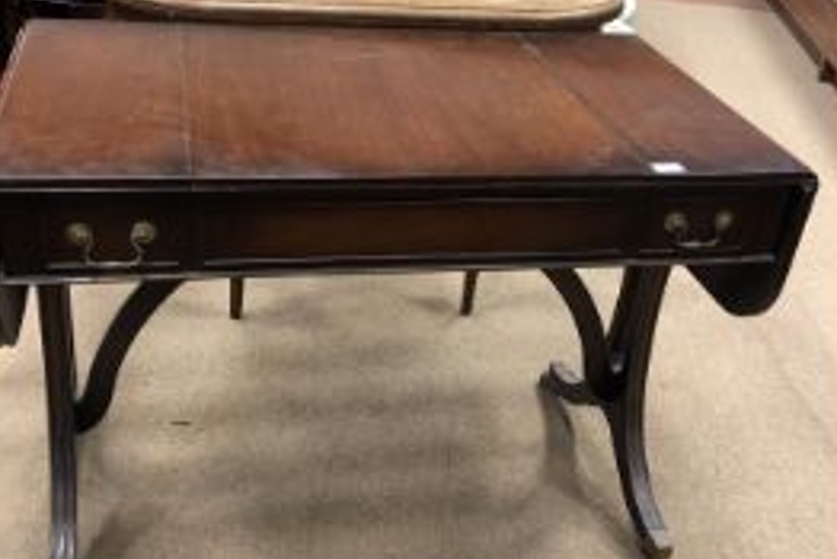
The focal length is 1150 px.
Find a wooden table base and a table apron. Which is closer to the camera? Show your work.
Wooden table base: at (595, 388), depth ≈ 179.7 cm
Table apron: at (381, 231), depth ≈ 122.3 cm
Compare the depths: 122.3 < 179.7
Closer to the camera: table apron
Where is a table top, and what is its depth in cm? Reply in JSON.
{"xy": [356, 110], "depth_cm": 132.2}
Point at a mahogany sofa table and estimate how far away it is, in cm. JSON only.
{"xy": [365, 193], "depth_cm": 118.4}
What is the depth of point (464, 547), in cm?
166.1
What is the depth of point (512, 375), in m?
2.04
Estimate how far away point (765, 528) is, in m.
1.74
